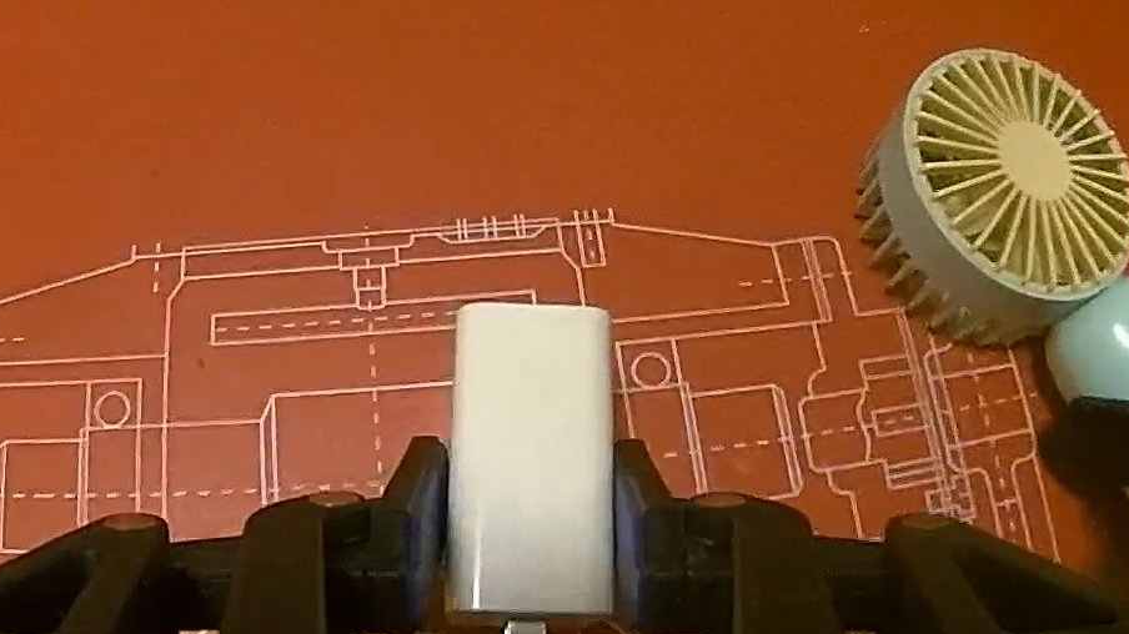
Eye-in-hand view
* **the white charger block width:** 2.4 cm
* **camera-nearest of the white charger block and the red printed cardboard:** the white charger block
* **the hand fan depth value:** 17.9 cm
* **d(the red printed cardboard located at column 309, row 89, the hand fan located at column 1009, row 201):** 16.2 cm
